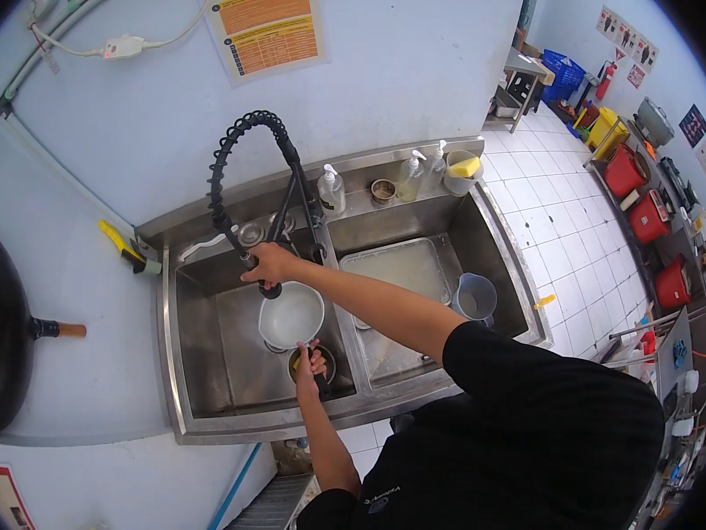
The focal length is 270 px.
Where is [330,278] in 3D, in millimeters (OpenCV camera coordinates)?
(-34, 20, 409)

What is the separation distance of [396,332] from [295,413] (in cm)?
45.1

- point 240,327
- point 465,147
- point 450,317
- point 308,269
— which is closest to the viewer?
point 450,317

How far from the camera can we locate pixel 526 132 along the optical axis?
2.123 meters

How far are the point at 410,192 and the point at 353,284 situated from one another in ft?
1.818

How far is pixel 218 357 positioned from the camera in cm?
92.5

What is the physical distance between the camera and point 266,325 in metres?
0.734

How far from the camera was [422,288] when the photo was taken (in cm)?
98.6

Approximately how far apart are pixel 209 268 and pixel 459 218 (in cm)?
99.0

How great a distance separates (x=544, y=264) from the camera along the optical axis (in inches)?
65.27

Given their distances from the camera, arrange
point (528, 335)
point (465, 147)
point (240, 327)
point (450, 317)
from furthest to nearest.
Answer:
point (240, 327)
point (465, 147)
point (528, 335)
point (450, 317)

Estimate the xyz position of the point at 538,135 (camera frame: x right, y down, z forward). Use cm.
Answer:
(199.0, -137.1, 212.2)

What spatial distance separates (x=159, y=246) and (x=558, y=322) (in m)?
2.302

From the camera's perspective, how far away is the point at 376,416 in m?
0.603

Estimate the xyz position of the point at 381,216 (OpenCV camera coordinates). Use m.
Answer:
(0.098, -0.165, 0.917)

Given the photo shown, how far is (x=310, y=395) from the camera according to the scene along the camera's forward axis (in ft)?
1.897

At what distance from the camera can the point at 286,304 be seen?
2.561ft

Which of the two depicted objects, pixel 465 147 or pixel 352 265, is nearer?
pixel 465 147

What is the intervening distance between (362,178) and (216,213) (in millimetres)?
568

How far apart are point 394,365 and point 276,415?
48.6 cm

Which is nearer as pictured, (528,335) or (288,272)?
(288,272)

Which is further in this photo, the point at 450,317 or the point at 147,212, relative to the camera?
the point at 147,212

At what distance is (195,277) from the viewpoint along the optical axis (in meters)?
0.908
